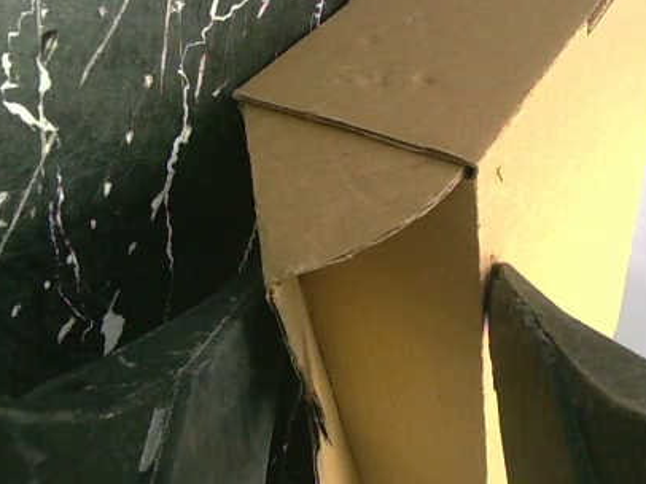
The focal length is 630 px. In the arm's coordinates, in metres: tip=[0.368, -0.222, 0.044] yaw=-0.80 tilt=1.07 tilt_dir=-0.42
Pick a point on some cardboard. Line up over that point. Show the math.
Cardboard: pixel (454, 128)
Spot straight below the gripper: (383, 274)
Error right in the image ≈ -0.001 m
Error up in the image ≈ 0.042 m
Image right, in the arm's axes = (cos(yaw), sin(yaw)) = (cos(-0.80), sin(-0.80)) = (0.697, -0.717)
Image up, in the arm's axes = (-sin(yaw), cos(yaw)) = (0.717, 0.697)
Move = error right * image right + error up * image up = -0.001 * (0.697, -0.717) + 0.042 * (0.717, 0.697) = (0.029, 0.030) m
New position = tip + move = (0.368, -0.222) + (0.029, 0.030) = (0.397, -0.192) m
Length of the move = sqrt(0.029^2 + 0.030^2) = 0.042 m
Lined up before the move (within 0.02 m)? 0.042 >= 0.02, so no
